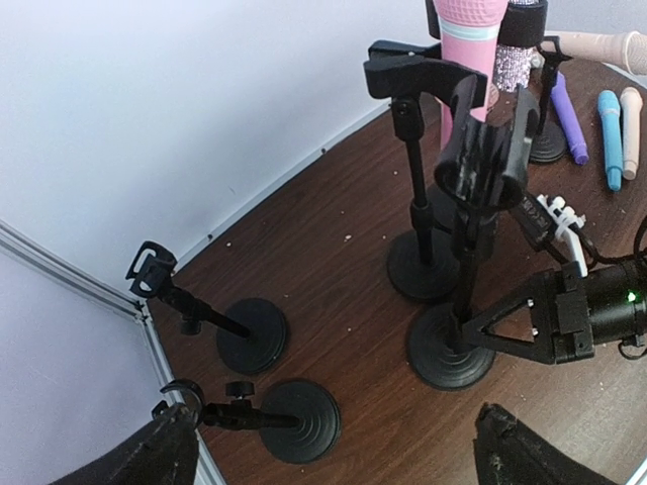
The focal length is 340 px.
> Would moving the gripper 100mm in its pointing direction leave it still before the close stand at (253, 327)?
yes
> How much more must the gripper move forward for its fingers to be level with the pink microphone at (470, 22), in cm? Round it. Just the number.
12
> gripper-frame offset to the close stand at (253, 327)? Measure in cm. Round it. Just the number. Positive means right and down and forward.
(-12, +20, +32)
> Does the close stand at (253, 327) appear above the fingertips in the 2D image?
yes
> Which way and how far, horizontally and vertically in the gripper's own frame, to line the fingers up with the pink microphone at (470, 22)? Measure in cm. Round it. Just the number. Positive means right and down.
(+7, -14)
